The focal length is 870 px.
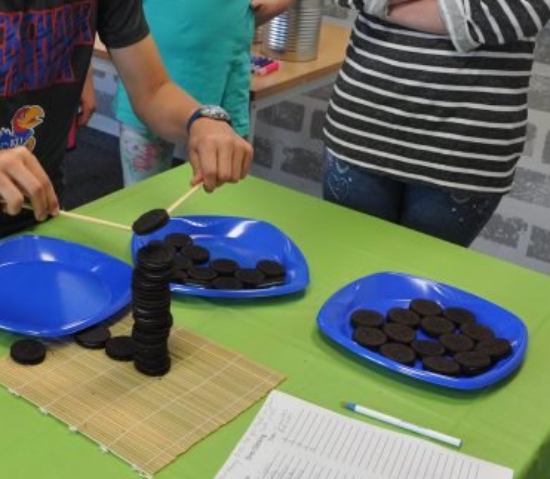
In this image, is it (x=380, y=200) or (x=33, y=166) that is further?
(x=380, y=200)

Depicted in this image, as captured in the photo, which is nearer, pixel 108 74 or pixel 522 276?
pixel 522 276

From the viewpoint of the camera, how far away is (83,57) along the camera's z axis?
63.4 inches

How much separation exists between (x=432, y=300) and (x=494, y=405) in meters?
0.25

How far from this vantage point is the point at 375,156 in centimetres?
177

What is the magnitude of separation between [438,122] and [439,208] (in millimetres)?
179

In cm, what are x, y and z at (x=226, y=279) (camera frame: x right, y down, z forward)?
(-8, 6, 138)

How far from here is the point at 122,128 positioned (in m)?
2.40

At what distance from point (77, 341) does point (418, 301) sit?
0.53 m

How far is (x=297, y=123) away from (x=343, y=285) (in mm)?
2090

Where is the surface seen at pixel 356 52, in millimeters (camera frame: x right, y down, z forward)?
(165, -379, 1763)

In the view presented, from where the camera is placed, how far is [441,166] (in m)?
1.73

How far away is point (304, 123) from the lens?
3453mm

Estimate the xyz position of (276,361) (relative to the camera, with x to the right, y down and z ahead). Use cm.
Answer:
(0, 17, 124)

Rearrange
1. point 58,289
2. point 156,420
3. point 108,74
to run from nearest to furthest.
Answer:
point 156,420 < point 58,289 < point 108,74

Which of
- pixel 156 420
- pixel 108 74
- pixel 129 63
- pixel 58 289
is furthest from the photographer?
pixel 108 74

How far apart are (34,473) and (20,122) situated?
75cm

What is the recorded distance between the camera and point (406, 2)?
1652 millimetres

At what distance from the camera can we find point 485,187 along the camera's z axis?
1753 millimetres

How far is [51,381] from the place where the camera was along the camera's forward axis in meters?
1.12

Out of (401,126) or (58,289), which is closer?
(58,289)

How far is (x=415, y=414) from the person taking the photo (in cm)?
117

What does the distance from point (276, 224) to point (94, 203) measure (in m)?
0.35
